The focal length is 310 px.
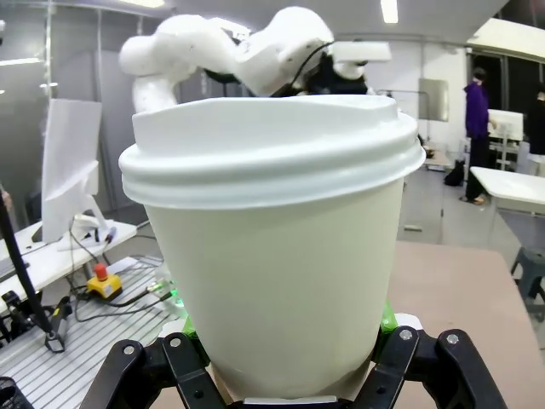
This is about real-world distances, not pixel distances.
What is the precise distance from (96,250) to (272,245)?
3.143ft

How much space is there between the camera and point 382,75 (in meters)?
5.401

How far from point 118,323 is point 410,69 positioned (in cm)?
619.2

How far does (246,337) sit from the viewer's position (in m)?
0.077

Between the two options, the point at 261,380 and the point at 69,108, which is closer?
the point at 261,380

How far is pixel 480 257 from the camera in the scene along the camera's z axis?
62.9 centimetres

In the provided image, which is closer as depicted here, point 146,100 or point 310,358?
point 310,358

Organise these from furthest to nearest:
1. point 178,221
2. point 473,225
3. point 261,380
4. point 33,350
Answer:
point 473,225 > point 33,350 > point 261,380 > point 178,221

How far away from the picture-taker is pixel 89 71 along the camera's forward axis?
294.3 centimetres

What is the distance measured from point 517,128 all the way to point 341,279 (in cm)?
508.3

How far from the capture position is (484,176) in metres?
1.410

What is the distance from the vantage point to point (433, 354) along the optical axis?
85 mm

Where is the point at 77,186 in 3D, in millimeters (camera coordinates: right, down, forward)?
(-596, -77, 818)

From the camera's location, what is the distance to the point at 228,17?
3.923 metres

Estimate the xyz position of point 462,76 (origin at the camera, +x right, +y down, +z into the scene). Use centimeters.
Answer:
(359.9, -255.9, 470.3)

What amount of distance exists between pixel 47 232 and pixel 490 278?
1.042 metres

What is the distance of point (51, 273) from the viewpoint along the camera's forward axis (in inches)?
28.17

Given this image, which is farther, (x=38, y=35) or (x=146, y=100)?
(x=38, y=35)

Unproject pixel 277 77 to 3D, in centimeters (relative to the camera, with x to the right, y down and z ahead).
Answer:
(0.7, -20.2, 43.7)

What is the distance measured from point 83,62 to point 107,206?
1837 mm

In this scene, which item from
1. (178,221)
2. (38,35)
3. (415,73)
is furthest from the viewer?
(415,73)

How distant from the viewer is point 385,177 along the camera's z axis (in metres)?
0.061

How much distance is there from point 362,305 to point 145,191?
0.202ft
